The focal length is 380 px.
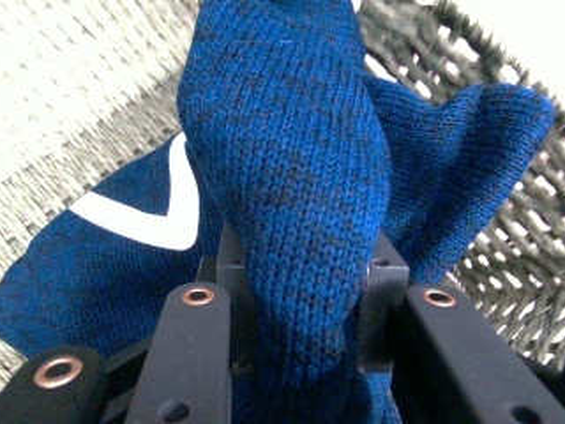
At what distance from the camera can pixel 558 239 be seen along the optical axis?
15.5 cm

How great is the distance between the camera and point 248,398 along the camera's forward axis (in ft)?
0.265

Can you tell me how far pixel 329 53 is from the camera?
0.098m

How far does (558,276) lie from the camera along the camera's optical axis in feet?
0.547

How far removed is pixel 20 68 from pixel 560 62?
0.371 metres

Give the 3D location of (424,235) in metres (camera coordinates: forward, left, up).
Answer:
(0.119, -0.043, -0.007)

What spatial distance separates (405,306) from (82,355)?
57mm

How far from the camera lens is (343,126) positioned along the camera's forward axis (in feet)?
0.286

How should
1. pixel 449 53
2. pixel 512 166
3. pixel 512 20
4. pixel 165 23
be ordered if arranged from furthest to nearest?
pixel 512 20
pixel 165 23
pixel 449 53
pixel 512 166

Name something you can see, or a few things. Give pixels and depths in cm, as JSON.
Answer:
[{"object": "blue knit garment", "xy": [285, 159], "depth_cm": 8.0}, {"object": "basket wall", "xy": [558, 204], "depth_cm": 14.5}]

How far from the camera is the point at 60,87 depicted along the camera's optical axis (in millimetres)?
197

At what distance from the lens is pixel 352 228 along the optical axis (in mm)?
77

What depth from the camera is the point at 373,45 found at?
0.153 metres

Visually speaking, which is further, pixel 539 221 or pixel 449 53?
pixel 539 221

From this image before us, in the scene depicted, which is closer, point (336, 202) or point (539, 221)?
point (336, 202)

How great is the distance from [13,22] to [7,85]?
0.039 m

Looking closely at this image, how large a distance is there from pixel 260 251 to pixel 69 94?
0.177m

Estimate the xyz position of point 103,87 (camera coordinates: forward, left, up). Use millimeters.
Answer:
(203, 98, 68)
